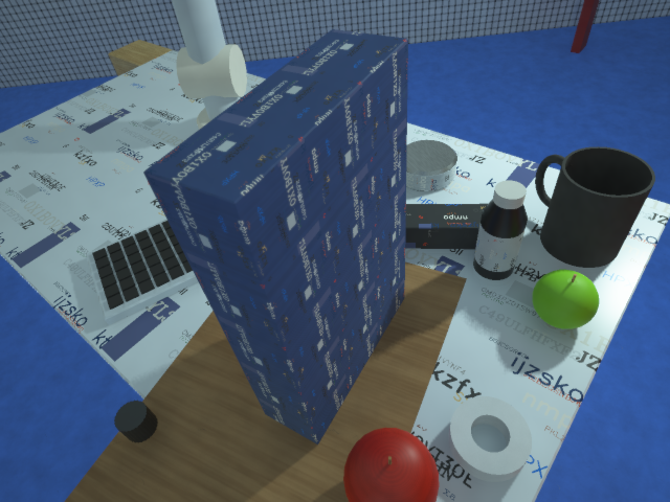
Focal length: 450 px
Q: From the camera, how far is the can at pixel (429, 165)? I need it in cm. Roughly is fine. Don't use digits.
A: sixty-two centimetres
Q: In terms of depth, which comes first from the camera: the cap at pixel (136, 421) or the box at pixel (300, 221)?
A: the box
Q: Estimate depth: the surface at (428, 213). I need it in cm. Roughly is fine. Don't use digits.
A: fifty-five centimetres
Q: Tell me the distance between the camera and the surface at (121, 245). I need it in cm. Roughly is fine. Don't use digits.
A: sixty-one centimetres
Q: How far off is the surface at (511, 448) from whoever took this picture? I need it in cm. Roughly is fine. Don't use digits.
A: thirty-seven centimetres
